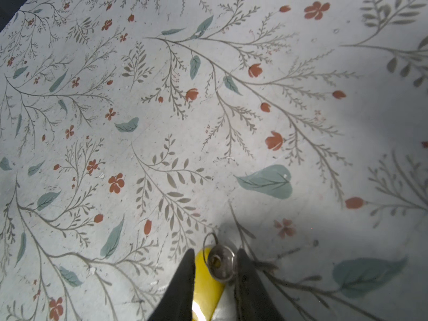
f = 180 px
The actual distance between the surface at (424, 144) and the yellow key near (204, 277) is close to 13.5 cm.
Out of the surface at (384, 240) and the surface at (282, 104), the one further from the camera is the surface at (282, 104).
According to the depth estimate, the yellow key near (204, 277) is 10.6 cm from the camera.
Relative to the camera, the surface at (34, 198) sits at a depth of 18.3 cm.
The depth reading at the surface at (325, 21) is 12.6 cm.
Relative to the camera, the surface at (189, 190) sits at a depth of 12.9 cm.
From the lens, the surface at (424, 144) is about 9.1 cm away.
